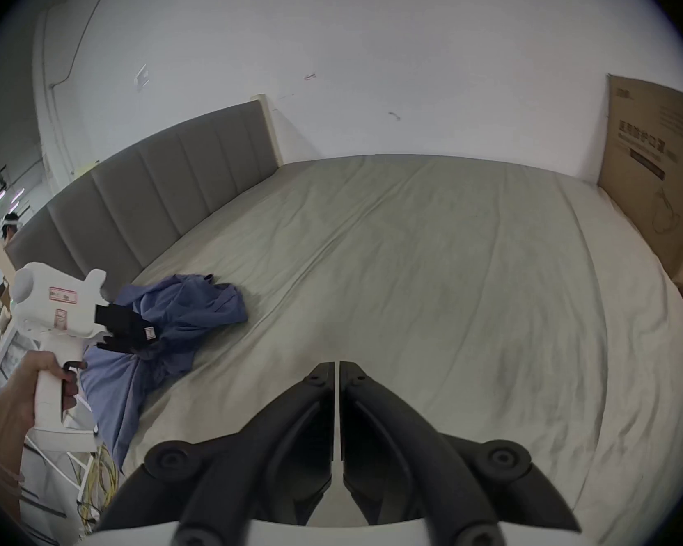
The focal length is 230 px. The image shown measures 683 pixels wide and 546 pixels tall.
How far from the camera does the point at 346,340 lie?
0.915 ft

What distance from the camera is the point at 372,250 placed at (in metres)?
0.401

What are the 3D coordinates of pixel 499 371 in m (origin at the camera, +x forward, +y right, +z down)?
(0.206, 0.175, 0.109)

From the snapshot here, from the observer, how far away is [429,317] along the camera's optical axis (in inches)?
11.04

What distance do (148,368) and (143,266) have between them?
1.478 feet

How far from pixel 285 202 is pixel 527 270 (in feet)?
1.998

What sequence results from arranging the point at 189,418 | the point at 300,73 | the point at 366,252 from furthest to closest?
the point at 300,73, the point at 366,252, the point at 189,418

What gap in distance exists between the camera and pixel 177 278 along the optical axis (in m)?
0.425

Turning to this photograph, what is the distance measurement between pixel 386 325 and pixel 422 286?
0.082 m

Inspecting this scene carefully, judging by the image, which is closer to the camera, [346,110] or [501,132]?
[501,132]

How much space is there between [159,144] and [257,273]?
0.576 meters

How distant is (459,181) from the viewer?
0.574 metres

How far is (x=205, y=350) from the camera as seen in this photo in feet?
0.962

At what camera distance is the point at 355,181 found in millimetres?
673

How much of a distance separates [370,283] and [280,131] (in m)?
0.998

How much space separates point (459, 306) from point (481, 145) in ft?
2.547

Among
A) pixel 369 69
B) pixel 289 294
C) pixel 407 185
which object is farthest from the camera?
pixel 369 69

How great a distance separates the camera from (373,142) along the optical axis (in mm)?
872

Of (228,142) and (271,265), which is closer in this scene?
(271,265)

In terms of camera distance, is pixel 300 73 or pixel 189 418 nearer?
pixel 189 418

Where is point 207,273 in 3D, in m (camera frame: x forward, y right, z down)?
(0.443, -0.285, 0.002)

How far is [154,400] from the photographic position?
0.752ft

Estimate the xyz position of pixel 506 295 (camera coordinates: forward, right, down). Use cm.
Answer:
(27.6, 23.3, 3.2)
